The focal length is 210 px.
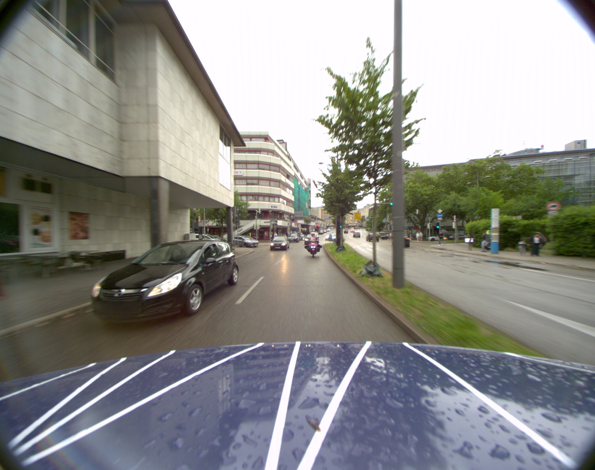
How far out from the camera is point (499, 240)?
15609mm

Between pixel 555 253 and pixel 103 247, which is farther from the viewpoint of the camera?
pixel 555 253

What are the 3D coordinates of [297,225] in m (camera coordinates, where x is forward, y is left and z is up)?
(59.22, 0.43, 3.30)

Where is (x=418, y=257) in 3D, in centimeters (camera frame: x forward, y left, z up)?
(1483, -852, -140)

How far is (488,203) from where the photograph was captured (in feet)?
91.4

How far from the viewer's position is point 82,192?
366 inches

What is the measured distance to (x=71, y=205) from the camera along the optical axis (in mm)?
8844

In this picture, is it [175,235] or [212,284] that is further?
[175,235]

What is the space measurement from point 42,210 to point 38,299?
474cm

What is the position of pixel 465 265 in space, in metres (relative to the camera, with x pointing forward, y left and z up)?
(11.29, -9.01, -1.50)

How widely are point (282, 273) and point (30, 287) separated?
7669mm

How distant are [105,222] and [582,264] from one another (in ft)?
80.9

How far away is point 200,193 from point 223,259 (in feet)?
24.0

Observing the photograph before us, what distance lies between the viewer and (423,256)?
15024 millimetres

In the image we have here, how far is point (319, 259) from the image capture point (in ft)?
42.7

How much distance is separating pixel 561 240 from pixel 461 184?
34.9 meters

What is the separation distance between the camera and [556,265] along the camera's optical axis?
35.8 ft

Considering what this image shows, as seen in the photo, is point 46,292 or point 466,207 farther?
point 466,207

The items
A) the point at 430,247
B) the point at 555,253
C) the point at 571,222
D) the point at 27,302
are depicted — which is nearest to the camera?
the point at 27,302

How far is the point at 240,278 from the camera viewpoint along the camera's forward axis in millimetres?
8198

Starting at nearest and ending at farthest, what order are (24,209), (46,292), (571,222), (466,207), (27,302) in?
(27,302), (46,292), (24,209), (571,222), (466,207)

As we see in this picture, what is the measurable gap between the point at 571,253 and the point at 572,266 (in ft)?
11.6

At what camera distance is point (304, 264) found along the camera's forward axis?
11.3 m
